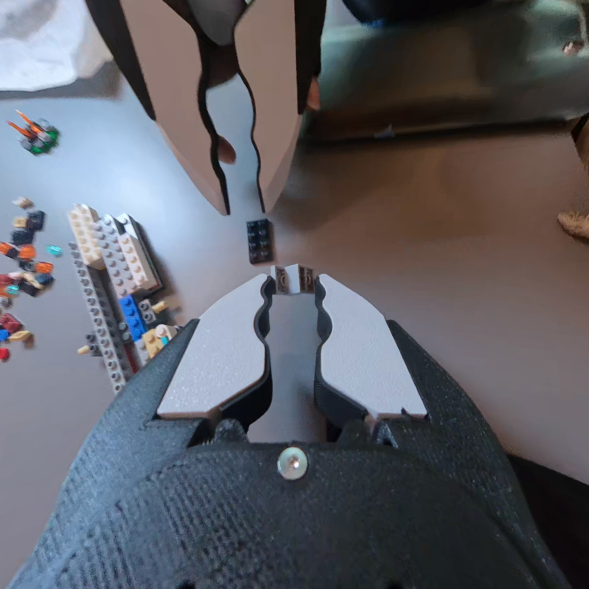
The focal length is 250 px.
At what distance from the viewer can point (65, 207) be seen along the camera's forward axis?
20.8 cm

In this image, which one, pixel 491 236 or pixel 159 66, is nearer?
pixel 159 66

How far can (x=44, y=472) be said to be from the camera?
158mm

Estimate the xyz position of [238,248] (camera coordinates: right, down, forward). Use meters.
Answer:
(-0.041, -0.034, 0.182)

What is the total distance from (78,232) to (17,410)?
0.129 metres

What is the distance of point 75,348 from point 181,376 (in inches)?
6.39

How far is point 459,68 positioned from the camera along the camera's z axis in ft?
0.589

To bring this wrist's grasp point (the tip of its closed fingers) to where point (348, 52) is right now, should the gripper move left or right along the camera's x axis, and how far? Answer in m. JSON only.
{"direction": "right", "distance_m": 0.043}

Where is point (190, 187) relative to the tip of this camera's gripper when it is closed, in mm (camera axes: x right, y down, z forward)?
(-84, -77, 55)

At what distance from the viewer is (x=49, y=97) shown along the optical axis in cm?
24.1

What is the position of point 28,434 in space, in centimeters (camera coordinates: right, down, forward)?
(-17.7, 9.4, 16.5)

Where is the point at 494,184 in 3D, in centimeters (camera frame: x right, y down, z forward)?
(13.8, -7.6, 17.1)

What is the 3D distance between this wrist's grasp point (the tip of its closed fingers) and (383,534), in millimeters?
115

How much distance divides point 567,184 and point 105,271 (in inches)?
13.09

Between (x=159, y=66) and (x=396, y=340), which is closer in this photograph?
(x=396, y=340)

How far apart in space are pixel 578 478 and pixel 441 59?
0.278 meters

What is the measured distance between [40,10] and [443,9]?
0.409 meters

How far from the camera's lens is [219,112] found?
21.4 cm

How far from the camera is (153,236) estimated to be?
192mm

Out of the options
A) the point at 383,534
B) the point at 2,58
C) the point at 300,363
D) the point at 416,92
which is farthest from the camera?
the point at 2,58

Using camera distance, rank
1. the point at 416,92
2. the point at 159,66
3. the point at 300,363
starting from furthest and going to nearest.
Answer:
the point at 416,92, the point at 300,363, the point at 159,66

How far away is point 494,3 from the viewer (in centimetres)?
18.9

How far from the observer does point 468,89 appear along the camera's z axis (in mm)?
175

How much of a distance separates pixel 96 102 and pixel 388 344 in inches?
12.99

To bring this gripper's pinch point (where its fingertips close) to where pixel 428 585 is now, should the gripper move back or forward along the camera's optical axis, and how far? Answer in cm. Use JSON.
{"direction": "back", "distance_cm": 10.8}

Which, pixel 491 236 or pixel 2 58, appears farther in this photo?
pixel 2 58

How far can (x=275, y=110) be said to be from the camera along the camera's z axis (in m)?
0.123
